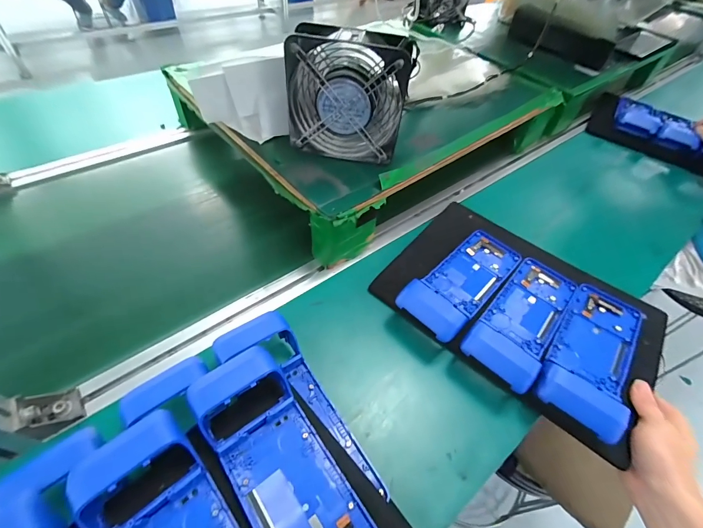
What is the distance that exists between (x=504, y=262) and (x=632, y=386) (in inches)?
8.28

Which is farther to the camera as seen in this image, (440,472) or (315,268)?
(315,268)

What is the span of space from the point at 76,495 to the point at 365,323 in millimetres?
320

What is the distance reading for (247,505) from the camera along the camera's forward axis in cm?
28.7

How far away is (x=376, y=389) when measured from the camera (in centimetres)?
40.6

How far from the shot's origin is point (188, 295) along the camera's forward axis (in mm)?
661

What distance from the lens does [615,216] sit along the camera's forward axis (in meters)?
0.69

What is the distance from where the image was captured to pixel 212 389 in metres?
0.31

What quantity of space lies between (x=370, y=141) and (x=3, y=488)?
0.50m

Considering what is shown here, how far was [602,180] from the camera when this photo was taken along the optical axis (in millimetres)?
743

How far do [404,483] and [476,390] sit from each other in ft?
0.46

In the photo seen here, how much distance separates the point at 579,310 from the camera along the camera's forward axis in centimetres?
46.2

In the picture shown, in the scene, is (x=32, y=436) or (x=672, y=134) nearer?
(x=32, y=436)

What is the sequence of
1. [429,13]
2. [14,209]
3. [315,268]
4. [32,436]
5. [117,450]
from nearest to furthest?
[117,450] → [32,436] → [315,268] → [14,209] → [429,13]

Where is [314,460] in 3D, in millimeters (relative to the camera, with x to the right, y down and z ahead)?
(-34, 181, 314)

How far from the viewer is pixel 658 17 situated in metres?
1.32

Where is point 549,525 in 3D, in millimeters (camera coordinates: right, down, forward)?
(515, 683, 887)

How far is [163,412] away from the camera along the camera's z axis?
300mm

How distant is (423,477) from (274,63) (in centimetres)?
52.0

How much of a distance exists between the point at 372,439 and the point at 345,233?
0.833 ft

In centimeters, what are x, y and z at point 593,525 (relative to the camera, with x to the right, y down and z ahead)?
(36.5, 39.3, 51.3)

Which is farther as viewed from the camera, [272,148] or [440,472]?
[272,148]

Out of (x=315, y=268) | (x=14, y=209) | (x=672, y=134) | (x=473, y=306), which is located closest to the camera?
(x=473, y=306)
